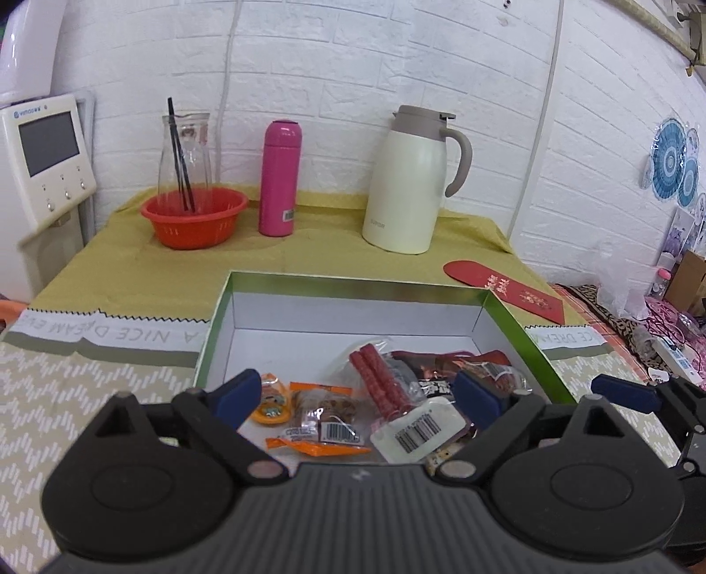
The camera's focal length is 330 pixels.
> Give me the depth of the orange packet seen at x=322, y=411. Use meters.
About 0.207 m.
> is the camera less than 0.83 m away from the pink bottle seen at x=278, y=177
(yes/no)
Yes.
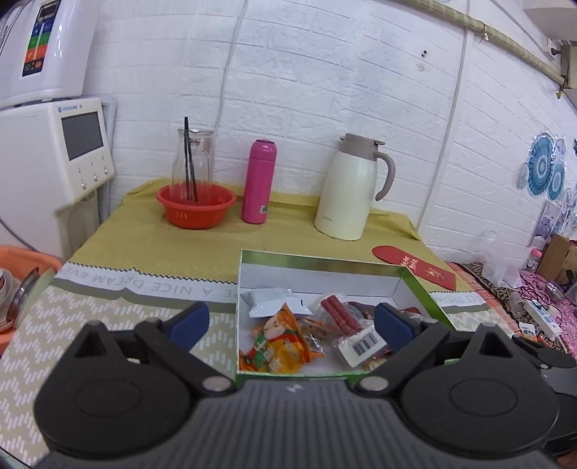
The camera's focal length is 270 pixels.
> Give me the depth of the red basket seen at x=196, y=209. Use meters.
About 0.493 m.
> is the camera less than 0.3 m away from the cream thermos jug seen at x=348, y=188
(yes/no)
No.
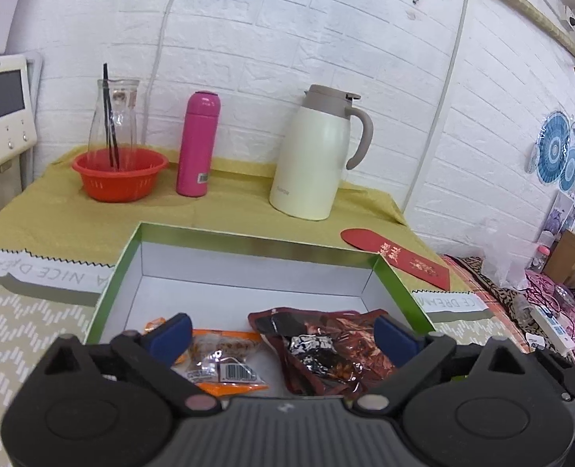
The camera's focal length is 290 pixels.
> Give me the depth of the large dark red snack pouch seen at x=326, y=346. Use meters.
About 0.210 m.
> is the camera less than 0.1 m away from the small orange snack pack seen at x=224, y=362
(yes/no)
No.
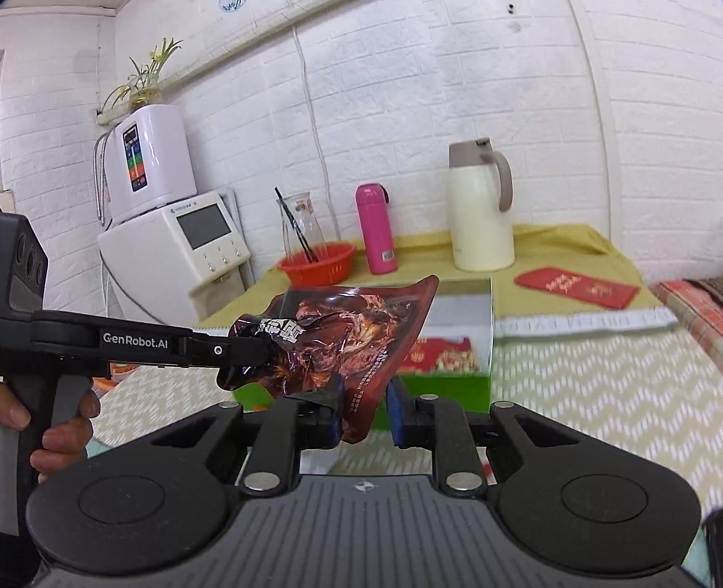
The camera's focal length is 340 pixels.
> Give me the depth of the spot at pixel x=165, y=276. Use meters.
About 0.783 m.
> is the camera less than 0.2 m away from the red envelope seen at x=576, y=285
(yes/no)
No.
